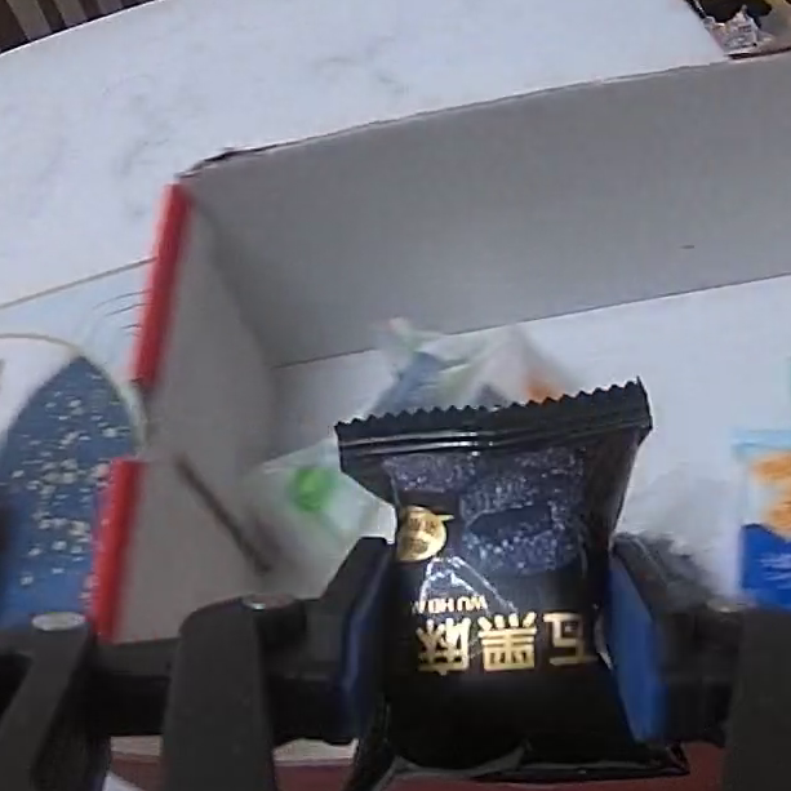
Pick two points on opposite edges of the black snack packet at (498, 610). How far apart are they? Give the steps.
Real span ≈ 5.9 cm
Edge pixels: (480, 409), (514, 780)
Span in pixels = √((514 − 480)² + (780 − 409)²) = 373 px
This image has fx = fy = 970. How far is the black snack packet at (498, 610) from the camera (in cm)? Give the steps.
Distance = focal length × real span ÷ span in pixels = 970 × 5.9 ÷ 373 = 15.3 cm
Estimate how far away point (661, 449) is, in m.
0.35
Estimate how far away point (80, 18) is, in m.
1.21
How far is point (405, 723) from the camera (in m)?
0.13
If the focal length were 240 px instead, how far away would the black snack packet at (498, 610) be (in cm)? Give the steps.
Distance = focal length × real span ÷ span in pixels = 240 × 5.9 ÷ 373 = 3.8 cm
